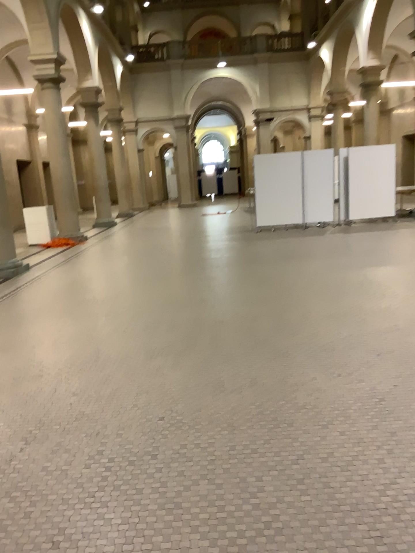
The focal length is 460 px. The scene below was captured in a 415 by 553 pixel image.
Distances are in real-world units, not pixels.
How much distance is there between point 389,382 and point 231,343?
4.56ft

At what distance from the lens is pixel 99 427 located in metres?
2.84

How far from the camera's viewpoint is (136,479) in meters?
2.32

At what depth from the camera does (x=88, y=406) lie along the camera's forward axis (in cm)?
312

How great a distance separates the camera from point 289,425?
2.72m

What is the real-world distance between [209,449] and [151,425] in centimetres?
45

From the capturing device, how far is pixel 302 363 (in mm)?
3574

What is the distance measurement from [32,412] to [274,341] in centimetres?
204

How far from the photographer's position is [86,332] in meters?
4.64

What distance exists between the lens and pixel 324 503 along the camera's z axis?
6.79ft

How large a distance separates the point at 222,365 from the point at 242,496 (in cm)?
152

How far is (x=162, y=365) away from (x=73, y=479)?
143 cm

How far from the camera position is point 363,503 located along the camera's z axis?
206cm

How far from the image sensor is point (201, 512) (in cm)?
208

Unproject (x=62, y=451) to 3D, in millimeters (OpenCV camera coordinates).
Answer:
(-817, 1029, 2615)

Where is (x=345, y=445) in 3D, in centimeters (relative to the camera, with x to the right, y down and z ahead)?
(75, 94, 249)

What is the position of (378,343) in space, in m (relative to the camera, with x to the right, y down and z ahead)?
(1.44, 0.61, 3.85)
